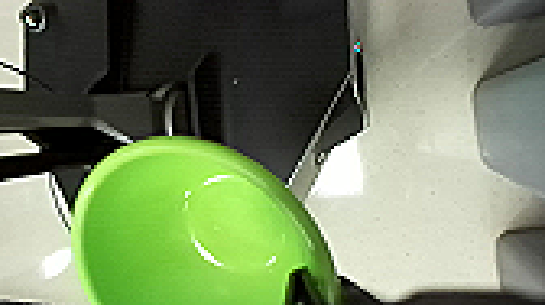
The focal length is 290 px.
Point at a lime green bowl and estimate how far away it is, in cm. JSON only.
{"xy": [196, 231], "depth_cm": 17.6}
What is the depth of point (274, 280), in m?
0.16
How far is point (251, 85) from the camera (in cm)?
43.8
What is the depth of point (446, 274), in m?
0.69
